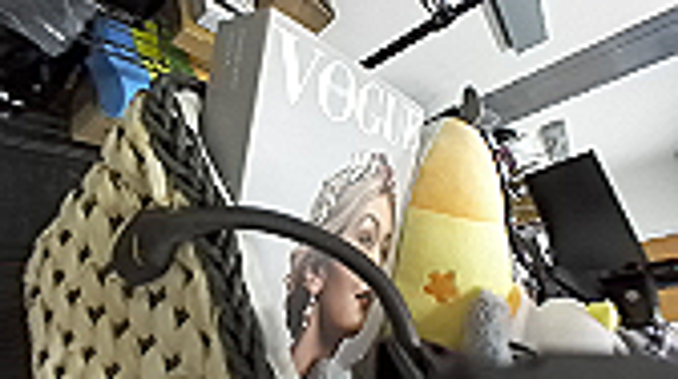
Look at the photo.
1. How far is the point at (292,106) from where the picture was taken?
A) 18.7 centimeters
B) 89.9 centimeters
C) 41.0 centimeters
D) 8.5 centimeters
A) 18.7 centimeters
